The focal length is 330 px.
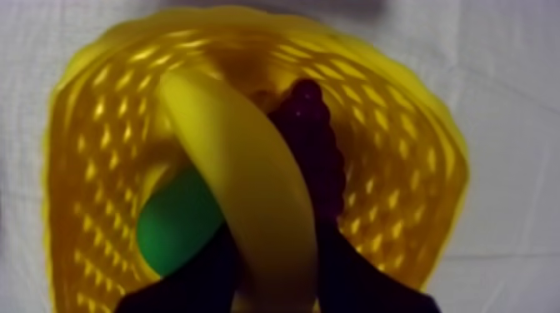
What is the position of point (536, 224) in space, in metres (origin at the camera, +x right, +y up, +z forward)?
(0.289, -0.078, 0.292)

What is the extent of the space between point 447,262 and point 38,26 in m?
0.399

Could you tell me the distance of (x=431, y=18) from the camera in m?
0.212

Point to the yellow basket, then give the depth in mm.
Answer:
(401, 208), 182 mm

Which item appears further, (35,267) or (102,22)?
(35,267)

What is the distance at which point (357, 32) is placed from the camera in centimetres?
20.6

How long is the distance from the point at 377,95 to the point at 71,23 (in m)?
0.205

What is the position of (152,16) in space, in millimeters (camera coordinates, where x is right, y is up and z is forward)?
(-87, 91, 180)

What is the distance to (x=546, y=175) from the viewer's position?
0.904 ft

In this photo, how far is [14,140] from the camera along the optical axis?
181 mm

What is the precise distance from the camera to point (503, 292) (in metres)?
0.313

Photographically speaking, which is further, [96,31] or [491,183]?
[491,183]

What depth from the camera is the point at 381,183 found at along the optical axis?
0.642 feet

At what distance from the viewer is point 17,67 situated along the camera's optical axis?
6.66 inches

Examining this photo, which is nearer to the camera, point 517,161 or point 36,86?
point 36,86

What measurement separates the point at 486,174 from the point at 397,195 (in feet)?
0.445

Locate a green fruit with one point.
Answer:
(179, 230)

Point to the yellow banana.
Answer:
(249,191)

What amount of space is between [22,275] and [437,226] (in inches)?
13.11

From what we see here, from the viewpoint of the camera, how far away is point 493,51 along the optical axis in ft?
0.745
